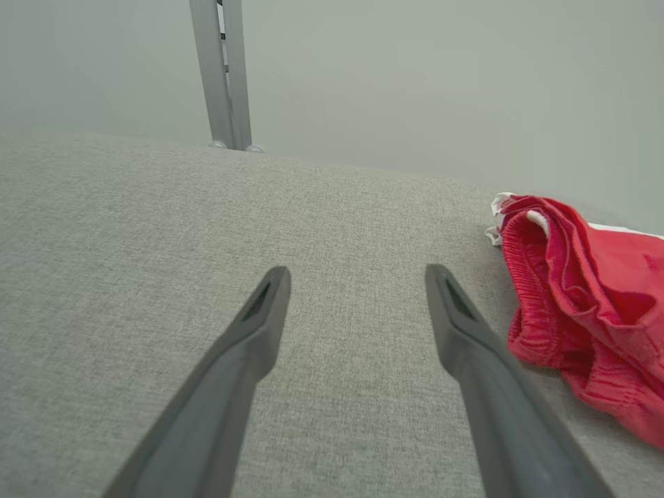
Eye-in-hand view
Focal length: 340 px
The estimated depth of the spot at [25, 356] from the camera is 15cm.
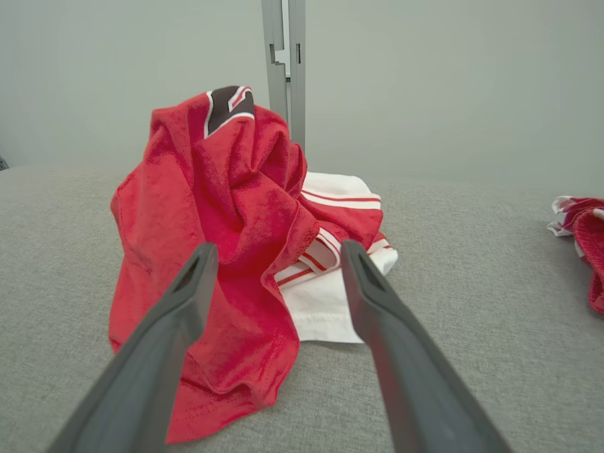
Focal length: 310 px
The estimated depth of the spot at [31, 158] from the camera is 89cm.
